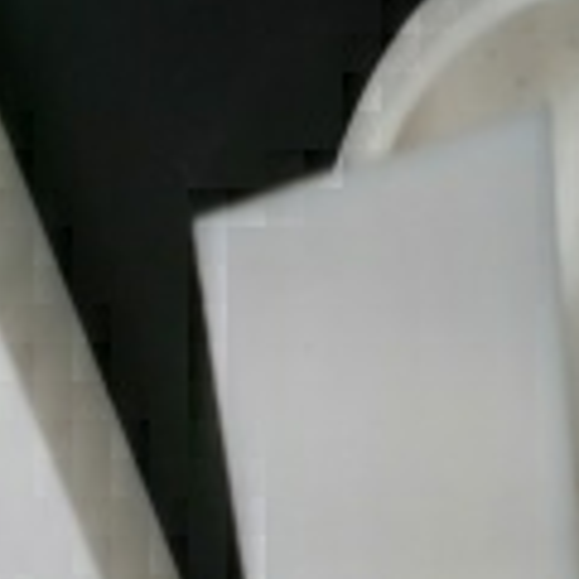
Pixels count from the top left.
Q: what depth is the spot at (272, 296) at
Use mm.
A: Somewhere near 76 mm.
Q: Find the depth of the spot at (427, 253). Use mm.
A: 74 mm, roughly.
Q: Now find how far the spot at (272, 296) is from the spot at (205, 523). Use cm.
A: I'd say 11.9 cm.
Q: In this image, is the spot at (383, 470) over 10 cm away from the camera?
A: no
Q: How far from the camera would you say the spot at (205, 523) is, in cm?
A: It's about 18.9 cm away.
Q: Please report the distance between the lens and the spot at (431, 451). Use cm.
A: It's about 7.7 cm away.
